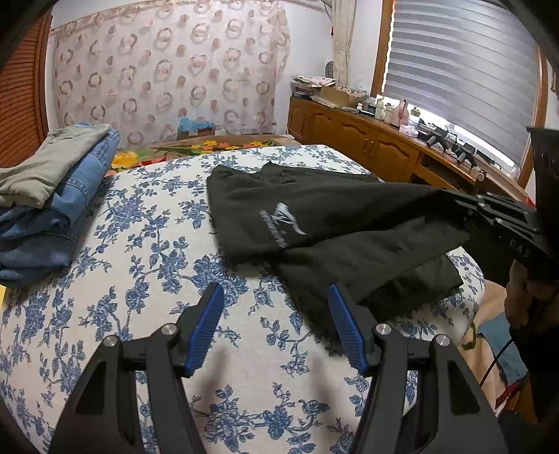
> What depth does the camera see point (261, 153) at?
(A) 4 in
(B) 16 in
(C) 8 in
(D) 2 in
B
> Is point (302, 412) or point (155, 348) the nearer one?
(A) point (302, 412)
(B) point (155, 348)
B
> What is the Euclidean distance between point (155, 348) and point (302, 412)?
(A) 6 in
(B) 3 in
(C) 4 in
C
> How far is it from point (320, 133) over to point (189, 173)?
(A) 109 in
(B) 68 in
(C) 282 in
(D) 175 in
B
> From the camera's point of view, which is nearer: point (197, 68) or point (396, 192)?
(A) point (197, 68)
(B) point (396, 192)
B
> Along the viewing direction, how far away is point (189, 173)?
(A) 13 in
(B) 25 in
A
